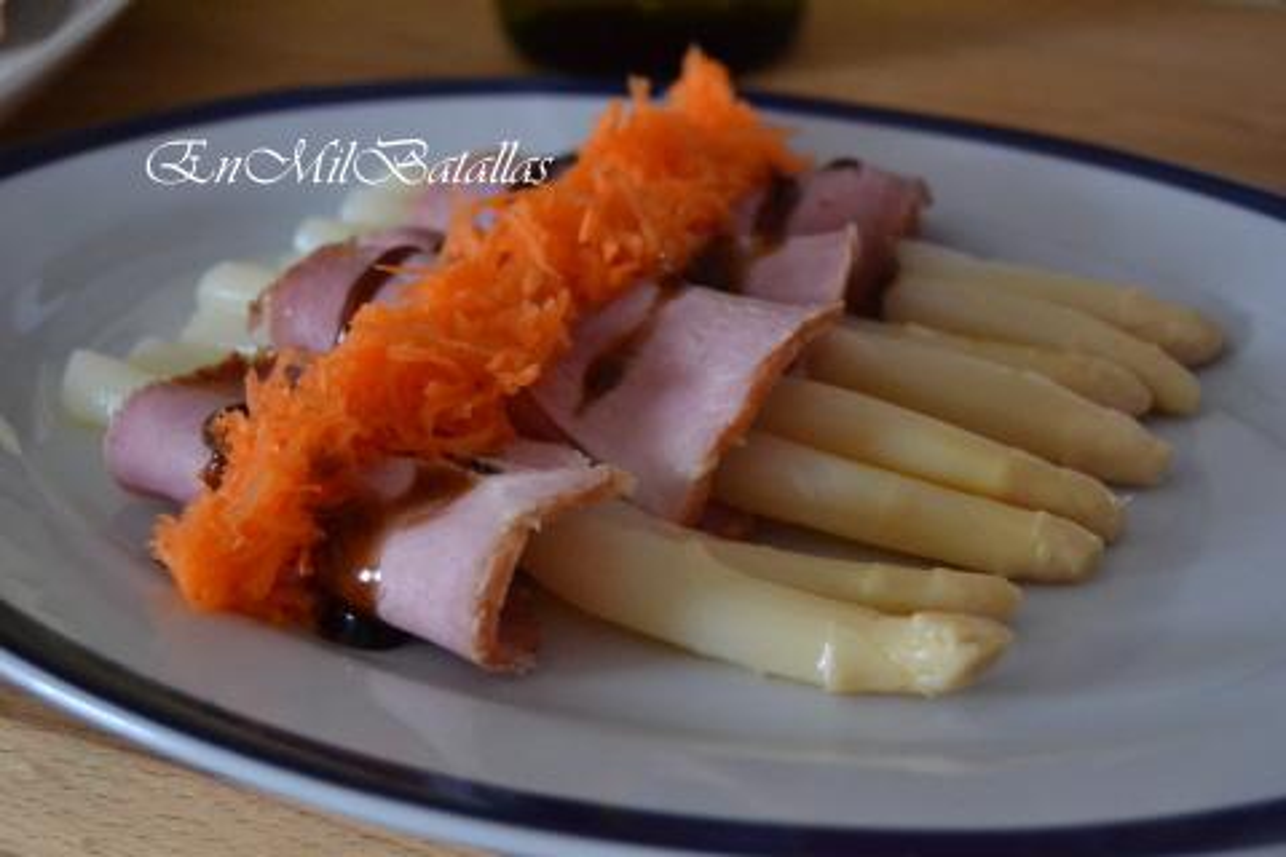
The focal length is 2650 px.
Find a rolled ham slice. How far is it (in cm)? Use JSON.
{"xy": [673, 384], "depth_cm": 45.1}
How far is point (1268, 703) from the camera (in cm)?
40.2
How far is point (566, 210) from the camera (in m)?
0.471
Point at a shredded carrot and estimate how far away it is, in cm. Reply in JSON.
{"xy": [464, 336], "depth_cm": 44.2}
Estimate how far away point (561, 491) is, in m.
0.412
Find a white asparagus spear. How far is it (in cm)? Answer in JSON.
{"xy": [684, 544], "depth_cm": 42.7}
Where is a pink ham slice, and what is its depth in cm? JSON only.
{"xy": [411, 539], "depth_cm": 41.3}
